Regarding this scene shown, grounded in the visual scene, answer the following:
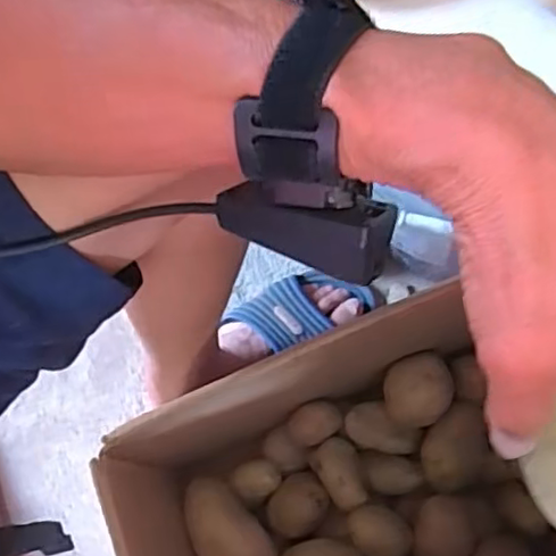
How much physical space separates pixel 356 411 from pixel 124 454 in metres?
0.23

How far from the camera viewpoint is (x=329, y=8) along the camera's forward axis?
0.24 metres

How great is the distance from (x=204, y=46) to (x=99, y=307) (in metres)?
0.20

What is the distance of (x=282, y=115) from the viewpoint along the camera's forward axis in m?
0.24

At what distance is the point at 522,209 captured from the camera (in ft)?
0.73

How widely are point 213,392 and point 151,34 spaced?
0.32 metres

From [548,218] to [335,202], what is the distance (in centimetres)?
8.1

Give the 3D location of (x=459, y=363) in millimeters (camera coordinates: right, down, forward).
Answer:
(176, 86, 682)

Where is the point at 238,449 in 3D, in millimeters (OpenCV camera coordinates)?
(-41, 178, 706)

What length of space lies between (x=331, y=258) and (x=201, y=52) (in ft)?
0.30

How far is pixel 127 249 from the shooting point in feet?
1.26

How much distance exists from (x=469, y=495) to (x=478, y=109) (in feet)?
1.64

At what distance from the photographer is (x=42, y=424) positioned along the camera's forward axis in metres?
0.78

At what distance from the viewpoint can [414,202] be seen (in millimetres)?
599

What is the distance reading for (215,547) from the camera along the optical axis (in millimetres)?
604

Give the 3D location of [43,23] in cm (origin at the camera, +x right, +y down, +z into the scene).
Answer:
(-8.1, -8.6, 25.3)

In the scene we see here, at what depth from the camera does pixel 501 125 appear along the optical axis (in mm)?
222

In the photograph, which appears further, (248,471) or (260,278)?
(260,278)

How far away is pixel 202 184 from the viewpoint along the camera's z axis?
33.7cm

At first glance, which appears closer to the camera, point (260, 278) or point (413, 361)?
point (413, 361)
